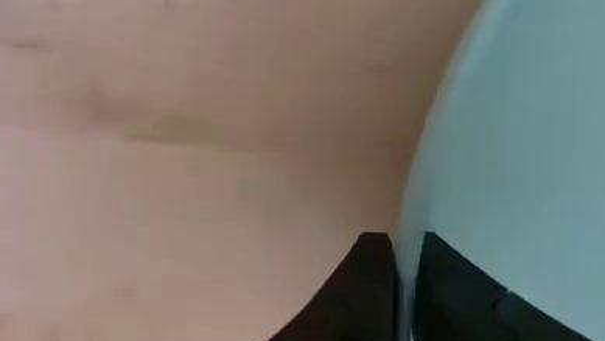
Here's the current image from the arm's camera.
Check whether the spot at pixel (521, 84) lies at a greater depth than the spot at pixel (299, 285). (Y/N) N.
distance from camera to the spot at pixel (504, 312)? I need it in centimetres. 6.7 centimeters.
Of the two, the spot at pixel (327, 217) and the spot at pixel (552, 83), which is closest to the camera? The spot at pixel (552, 83).
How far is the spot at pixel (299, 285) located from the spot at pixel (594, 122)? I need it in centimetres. 8.1 centimeters.
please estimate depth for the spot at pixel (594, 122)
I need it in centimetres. 10.6 centimeters.
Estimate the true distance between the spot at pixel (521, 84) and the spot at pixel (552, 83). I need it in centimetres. 0.8 centimeters.
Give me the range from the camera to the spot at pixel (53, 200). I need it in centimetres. 11.9 centimeters.
